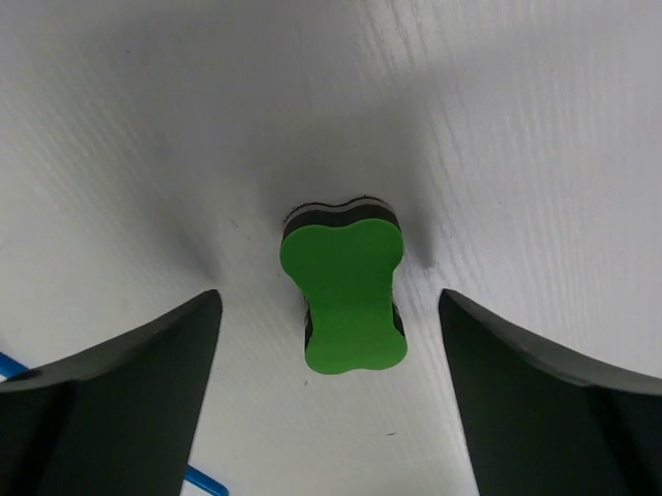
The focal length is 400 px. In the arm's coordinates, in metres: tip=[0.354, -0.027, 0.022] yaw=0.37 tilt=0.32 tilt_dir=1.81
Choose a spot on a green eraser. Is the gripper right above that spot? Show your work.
Green eraser: pixel (341, 250)
Where the gripper would land: (328, 301)
Offset right in the image ≈ 0.005 m
Offset up in the image ≈ 0.024 m
Image right, in the arm's axes = (cos(yaw), sin(yaw)) = (cos(0.37), sin(0.37)) = (0.932, 0.362)
Image up, in the arm's axes = (-sin(yaw), cos(yaw)) = (-0.362, 0.932)
Move = offset right × image right + offset up × image up = 0.005 × (0.932, 0.362) + 0.024 × (-0.362, 0.932) = (-0.004, 0.024) m
Target = tip + move = (0.354, -0.027) + (-0.004, 0.024) = (0.350, -0.003) m
Length of the move = √((-0.004)² + 0.024²) = 0.024 m
Lined up (within 0.02 m)? 0.024 ≥ 0.02, so no
